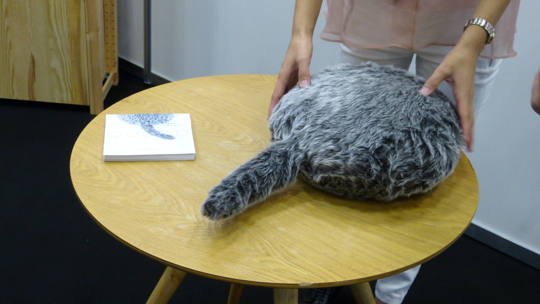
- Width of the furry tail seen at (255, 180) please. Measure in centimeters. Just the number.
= 6.4
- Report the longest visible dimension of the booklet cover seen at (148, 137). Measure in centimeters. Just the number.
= 17.0
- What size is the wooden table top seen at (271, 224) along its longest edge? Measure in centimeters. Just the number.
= 64.3
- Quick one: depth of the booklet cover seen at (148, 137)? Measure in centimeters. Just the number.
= 104.6
